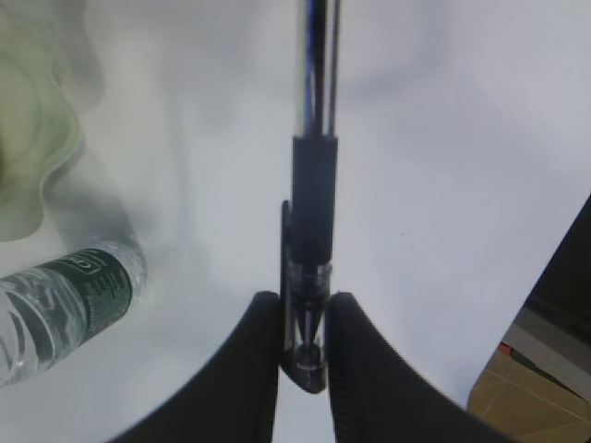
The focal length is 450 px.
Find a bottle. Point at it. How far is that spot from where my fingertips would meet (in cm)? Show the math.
Where the fingertips would meet: at (304, 325), depth: about 12.0 cm
Bottle: at (60, 302), depth: about 26.8 cm
Forward = object depth - fingertip depth = 26.8 - 12.0 = 14.8 cm
Right of the fingertips: about -14.0 cm
Down from the fingertips: about 2.5 cm
Total distance = sqrt(forward^2 + right^2 + down^2) = sqrt(14.8^2 + (-14.0)^2 + 2.5^2) = 20.5 cm
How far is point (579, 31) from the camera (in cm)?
29.0
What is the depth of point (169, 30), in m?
0.330
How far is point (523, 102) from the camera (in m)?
0.301
